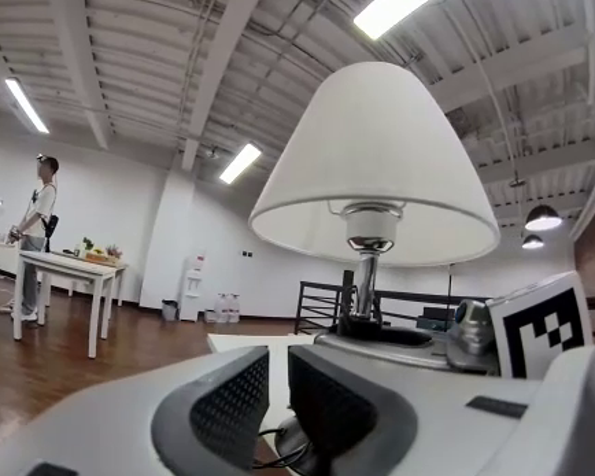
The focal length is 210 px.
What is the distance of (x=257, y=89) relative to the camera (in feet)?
6.368

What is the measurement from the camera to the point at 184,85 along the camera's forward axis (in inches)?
70.84

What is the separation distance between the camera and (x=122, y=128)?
2408 mm

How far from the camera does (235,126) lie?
100.48 inches

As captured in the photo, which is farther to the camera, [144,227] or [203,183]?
[203,183]

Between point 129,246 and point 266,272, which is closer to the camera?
point 129,246

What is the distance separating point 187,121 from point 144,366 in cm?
297.1

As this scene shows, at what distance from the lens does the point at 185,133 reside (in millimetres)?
2337

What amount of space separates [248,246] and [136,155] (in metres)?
2.629

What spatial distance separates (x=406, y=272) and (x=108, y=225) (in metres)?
6.605

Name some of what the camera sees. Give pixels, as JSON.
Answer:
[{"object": "lamp shade", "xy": [376, 166]}]

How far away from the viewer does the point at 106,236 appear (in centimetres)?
245.2

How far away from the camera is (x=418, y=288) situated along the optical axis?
16.123 ft

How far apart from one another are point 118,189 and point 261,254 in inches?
111.18

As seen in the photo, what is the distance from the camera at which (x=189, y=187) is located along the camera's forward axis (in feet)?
10.386

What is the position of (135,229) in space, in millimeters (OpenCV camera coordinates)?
(-2620, -149, 2745)

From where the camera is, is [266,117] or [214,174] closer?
[266,117]

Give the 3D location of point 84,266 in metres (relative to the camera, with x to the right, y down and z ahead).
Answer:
(-1.602, 0.214, 1.080)
